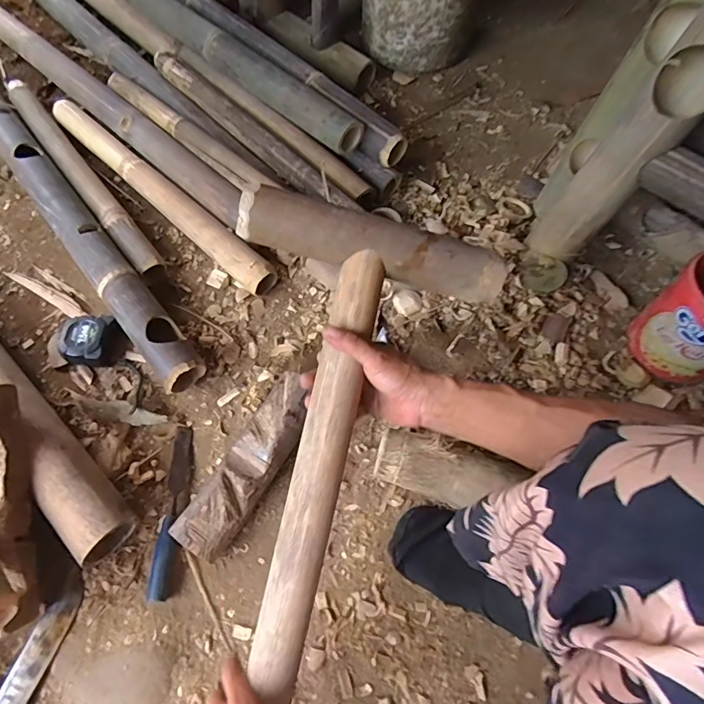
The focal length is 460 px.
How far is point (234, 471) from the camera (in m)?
0.608
